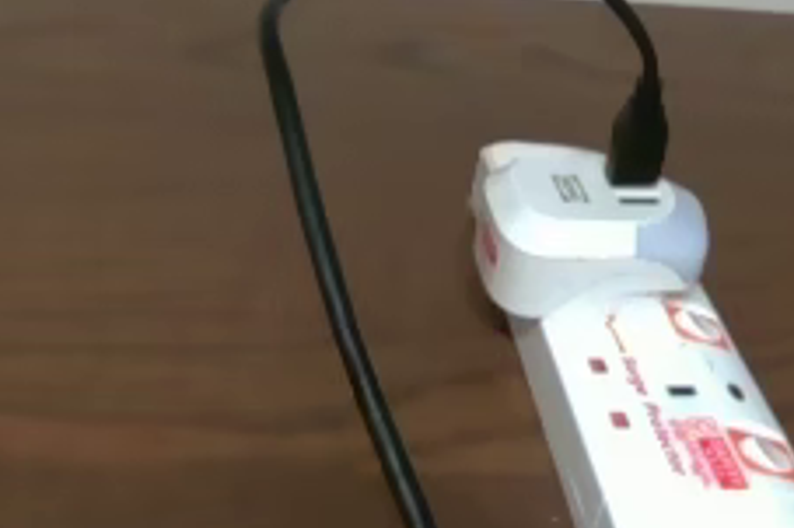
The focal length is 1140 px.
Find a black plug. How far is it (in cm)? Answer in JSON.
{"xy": [641, 124], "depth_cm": 35.8}
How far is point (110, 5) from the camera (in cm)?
58.5
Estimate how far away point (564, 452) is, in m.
0.329
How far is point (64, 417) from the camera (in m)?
0.334
